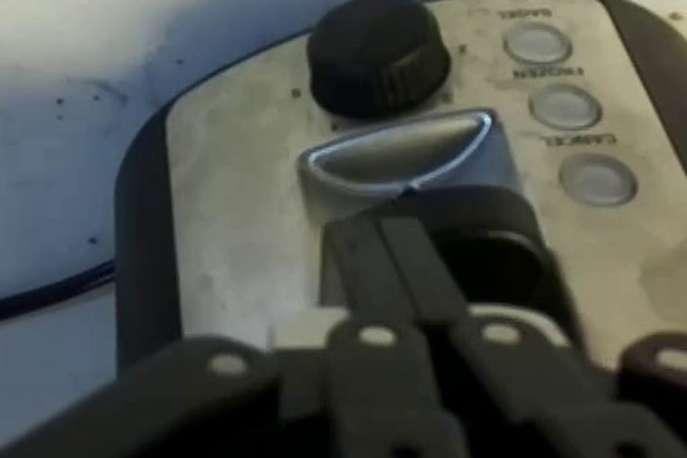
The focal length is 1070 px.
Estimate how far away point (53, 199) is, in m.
0.296
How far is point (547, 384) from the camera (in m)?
0.116
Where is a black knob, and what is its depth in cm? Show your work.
Pixel: (380, 56)
Opposite edges: (311, 79), (442, 35)
Span in pixels = sqrt((442 - 311)**2 + (79 - 35)**2) = 138 px
Actual span ~ 2.7 cm
Depth = focal length * actual span / span in pixels = 1070 * 2.7 / 138 = 20.9 cm
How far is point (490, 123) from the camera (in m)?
0.207
